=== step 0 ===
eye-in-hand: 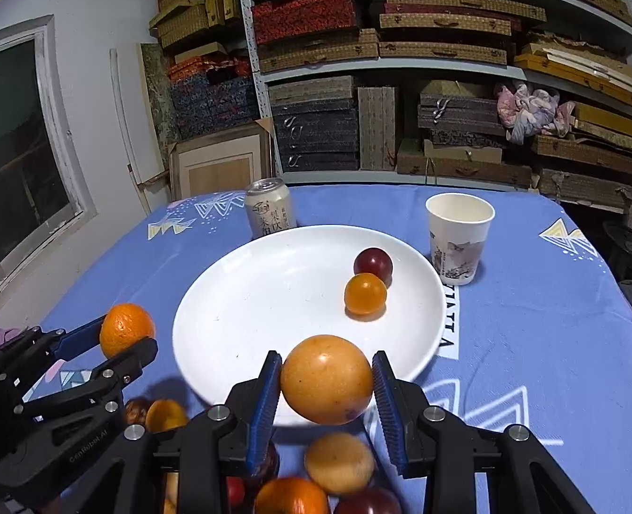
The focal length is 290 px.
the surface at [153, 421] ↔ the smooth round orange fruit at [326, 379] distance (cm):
15.8
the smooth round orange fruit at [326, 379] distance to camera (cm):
9.9
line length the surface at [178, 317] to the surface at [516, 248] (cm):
41.2
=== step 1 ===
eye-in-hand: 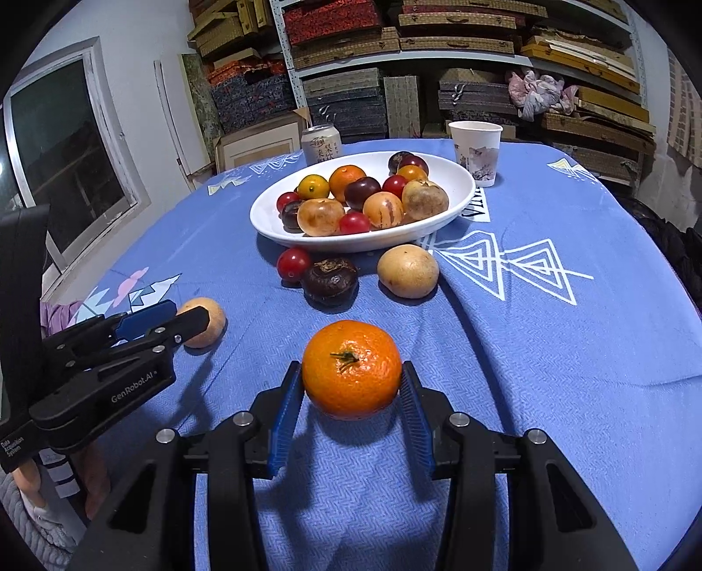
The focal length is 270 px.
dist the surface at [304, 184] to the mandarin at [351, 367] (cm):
24.1
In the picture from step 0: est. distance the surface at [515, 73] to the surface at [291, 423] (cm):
134.2
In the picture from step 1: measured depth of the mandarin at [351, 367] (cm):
10.1
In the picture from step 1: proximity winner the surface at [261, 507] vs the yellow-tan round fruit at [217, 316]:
surface at [261, 507]
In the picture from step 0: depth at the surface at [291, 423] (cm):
15.7
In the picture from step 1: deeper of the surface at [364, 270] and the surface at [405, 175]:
surface at [405, 175]
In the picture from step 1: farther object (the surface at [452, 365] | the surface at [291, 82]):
surface at [291, 82]
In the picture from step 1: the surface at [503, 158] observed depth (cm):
38.0
